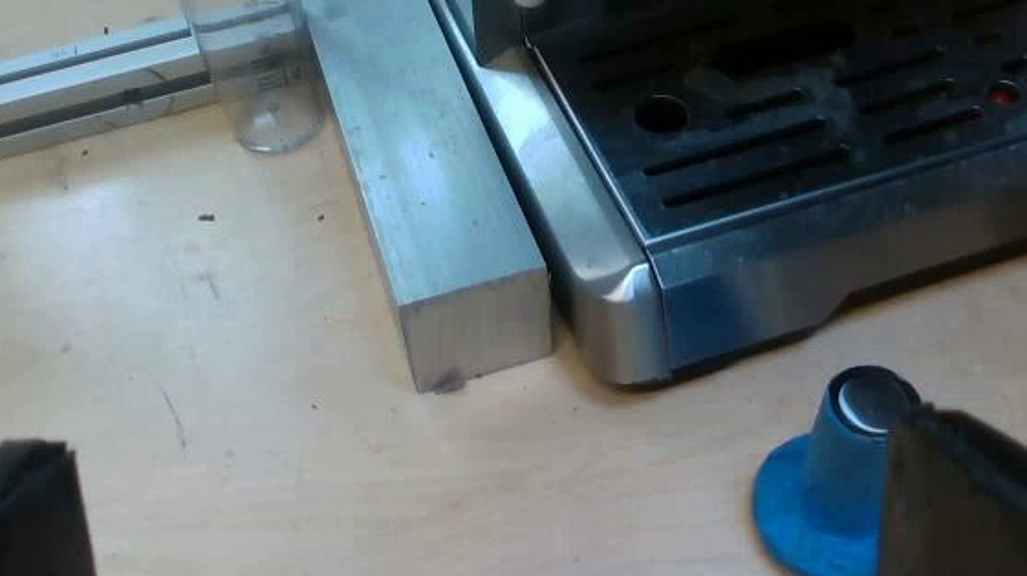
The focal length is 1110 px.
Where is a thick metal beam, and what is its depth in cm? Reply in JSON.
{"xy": [407, 143], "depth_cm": 40.5}
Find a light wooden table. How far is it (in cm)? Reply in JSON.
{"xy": [220, 401], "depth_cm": 40.3}
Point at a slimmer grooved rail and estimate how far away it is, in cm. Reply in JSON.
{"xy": [22, 96], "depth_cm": 48.3}
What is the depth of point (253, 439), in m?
0.391
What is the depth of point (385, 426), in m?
0.388
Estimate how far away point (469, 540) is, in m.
0.357
